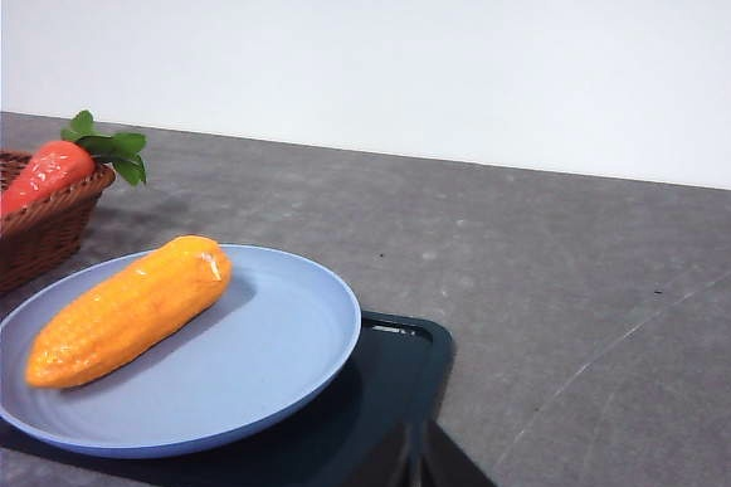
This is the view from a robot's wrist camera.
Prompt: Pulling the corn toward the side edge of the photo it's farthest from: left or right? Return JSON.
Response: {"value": "right"}

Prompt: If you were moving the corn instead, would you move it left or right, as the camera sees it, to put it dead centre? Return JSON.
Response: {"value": "right"}

